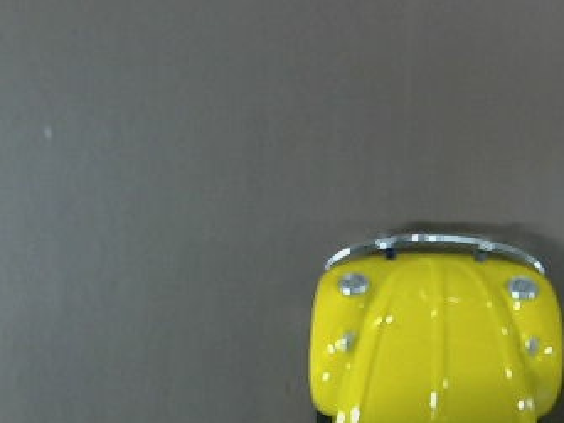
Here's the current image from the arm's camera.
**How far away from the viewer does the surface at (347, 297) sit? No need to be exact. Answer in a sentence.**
The camera sees the surface at (347, 297) at a depth of 15 cm.

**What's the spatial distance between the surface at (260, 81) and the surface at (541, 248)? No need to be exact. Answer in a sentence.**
Going straight from the surface at (260, 81) to the surface at (541, 248) covers 7 cm.

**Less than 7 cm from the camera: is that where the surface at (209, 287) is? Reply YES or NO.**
NO

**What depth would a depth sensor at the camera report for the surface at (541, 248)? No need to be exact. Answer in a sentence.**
The surface at (541, 248) appears at a camera distance of 15 cm.

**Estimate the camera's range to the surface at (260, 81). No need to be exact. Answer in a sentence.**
The camera sees the surface at (260, 81) at a depth of 16 cm.

